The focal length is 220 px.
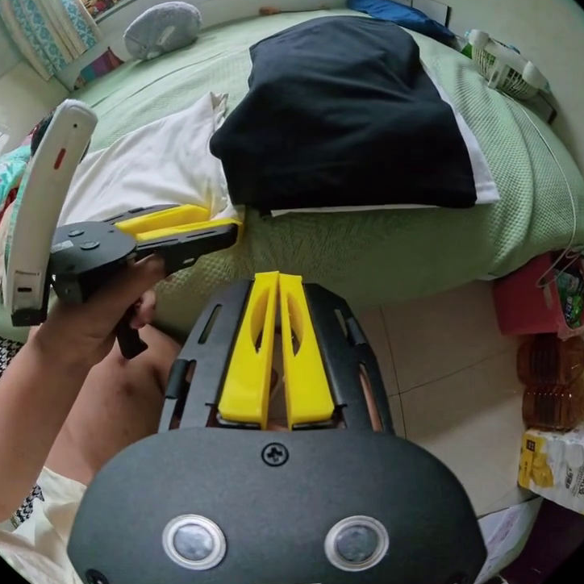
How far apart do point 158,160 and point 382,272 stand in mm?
428

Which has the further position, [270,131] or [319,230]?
[319,230]

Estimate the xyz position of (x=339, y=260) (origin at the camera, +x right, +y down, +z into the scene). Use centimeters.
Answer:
(6.1, -4.0, 27.7)

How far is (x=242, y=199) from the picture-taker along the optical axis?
241 millimetres

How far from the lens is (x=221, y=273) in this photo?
27.9 centimetres

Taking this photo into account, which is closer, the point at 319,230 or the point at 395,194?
the point at 395,194

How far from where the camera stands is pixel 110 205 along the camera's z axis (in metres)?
0.318

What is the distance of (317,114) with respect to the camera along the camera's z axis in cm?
19.4

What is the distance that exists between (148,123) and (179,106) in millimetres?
91

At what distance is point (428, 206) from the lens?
0.227m

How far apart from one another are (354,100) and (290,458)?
302 mm

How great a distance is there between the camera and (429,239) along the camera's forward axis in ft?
0.880

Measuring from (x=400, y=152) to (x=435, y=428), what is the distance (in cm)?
87.2

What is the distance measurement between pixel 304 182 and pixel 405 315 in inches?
27.53

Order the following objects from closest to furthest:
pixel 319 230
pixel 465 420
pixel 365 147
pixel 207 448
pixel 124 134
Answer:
1. pixel 207 448
2. pixel 365 147
3. pixel 319 230
4. pixel 124 134
5. pixel 465 420

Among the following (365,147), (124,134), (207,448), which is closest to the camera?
(207,448)

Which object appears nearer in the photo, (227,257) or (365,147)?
(365,147)

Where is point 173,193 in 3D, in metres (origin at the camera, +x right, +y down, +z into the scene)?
(-0.181, -0.151, 0.296)

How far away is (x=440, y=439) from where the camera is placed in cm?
61.5

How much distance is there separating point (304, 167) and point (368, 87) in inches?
5.63

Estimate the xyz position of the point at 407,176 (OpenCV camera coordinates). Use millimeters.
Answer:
(123, -120, 200)

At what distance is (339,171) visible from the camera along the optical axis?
202 millimetres

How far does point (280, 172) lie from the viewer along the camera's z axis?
0.211m
